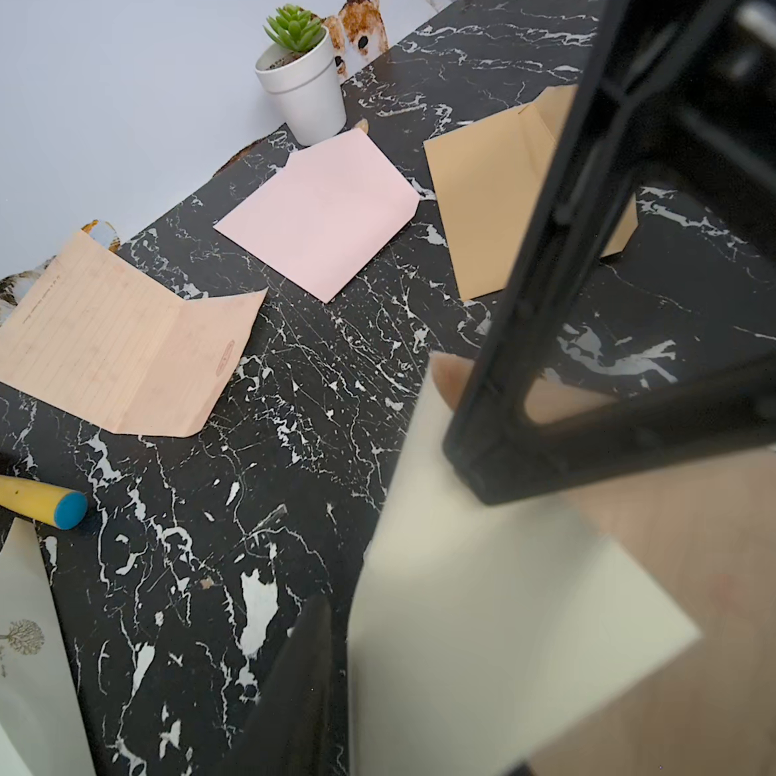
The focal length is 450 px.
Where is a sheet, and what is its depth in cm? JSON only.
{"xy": [129, 354], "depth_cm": 39.3}
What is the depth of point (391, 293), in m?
0.353
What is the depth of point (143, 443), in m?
0.352
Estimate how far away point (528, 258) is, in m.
0.059
